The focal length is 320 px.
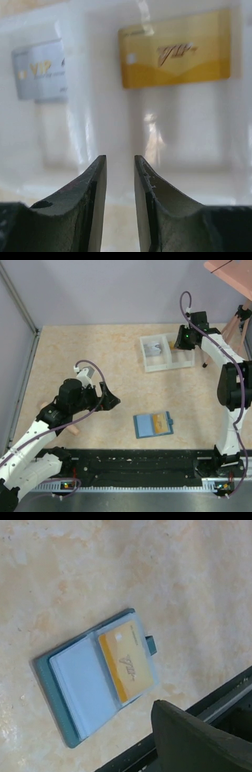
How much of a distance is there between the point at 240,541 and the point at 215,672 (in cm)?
24.9

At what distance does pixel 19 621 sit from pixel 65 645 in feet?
0.179

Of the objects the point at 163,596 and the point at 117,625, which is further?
the point at 163,596

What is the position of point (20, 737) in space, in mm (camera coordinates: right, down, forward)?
(-101, 88, 294)

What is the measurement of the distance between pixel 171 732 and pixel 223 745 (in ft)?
0.105

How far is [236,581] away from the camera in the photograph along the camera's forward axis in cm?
62.0

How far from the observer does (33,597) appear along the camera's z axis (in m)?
0.317

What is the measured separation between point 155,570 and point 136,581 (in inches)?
1.74

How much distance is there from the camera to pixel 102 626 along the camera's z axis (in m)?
0.371

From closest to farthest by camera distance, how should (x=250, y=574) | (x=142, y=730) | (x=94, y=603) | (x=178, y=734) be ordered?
(x=178, y=734) < (x=94, y=603) < (x=142, y=730) < (x=250, y=574)

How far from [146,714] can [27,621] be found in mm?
207

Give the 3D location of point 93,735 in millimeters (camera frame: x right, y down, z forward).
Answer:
(-37, 101, 362)

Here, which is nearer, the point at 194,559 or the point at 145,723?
the point at 145,723

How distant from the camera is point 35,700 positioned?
0.309 m

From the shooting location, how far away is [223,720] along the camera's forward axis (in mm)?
550

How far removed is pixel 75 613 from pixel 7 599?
8.1 cm

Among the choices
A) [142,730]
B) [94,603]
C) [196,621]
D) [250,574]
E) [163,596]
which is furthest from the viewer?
[250,574]

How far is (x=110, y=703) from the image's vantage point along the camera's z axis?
36.8cm

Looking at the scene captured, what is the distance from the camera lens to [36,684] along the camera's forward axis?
1.022 ft

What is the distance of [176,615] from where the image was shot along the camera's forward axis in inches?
19.27

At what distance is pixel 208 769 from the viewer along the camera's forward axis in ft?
0.318

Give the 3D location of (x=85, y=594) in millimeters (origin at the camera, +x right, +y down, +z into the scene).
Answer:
(-47, -58, 366)

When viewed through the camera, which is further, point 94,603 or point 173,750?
point 94,603
